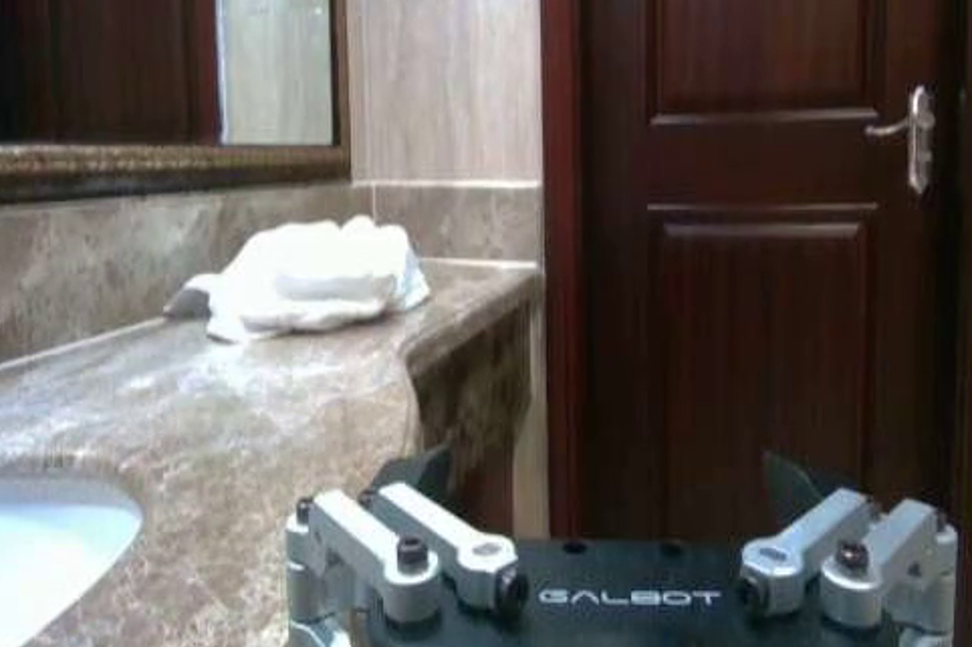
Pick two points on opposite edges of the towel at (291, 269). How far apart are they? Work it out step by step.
Physical size ~ 12.5 cm
Edges: (286, 227), (300, 330)
Size in the image = sqrt((300 - 286)**2 + (330 - 227)**2) = 104 px
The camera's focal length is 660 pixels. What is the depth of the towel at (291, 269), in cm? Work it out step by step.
Distance from the camera = focal length * physical size / size in the image = 660 * 12.5 / 104 = 79.3 cm
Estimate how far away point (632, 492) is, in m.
1.389
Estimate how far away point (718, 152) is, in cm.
129.6
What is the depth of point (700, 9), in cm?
128.3
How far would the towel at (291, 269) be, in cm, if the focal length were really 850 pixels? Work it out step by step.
Distance from the camera = focal length * physical size / size in the image = 850 * 12.5 / 104 = 102.2 cm
